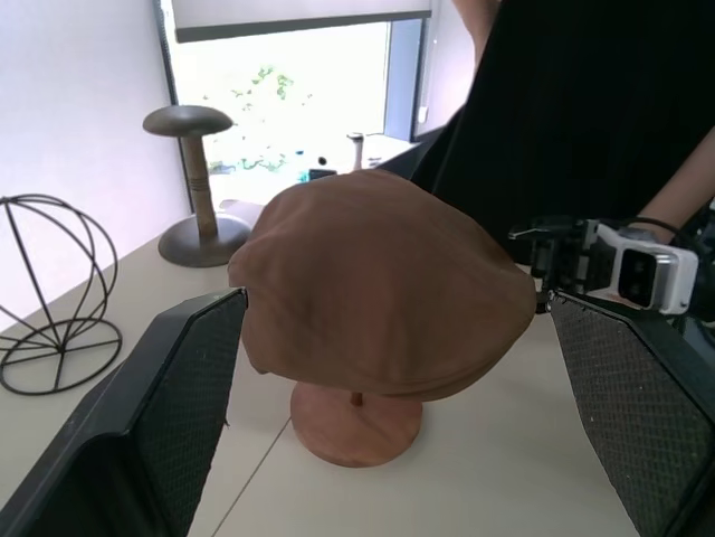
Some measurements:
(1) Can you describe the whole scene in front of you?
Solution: A brown flat cap sits on a stand with a round base on a pale tabletop, between the two dark jaws of my gripper. To the left are a dark wire frame and an empty stand with a rounded top, near a bright window with a partly lowered blind. On the right, someone's arm and some black fabric are visible, along with a silver and black device.
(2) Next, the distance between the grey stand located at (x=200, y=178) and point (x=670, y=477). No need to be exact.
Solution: around 28 inches
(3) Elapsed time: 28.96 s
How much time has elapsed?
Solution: The elapsed time is 28.96 s.
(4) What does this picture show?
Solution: It shows a brown flat cap on a stand on a light table, with gripper jaws on either side of it and a bright window behind.
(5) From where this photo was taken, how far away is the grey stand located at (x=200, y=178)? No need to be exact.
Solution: around 27 inches
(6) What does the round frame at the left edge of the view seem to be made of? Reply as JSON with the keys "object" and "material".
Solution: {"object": "round frame", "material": "metal wire"}
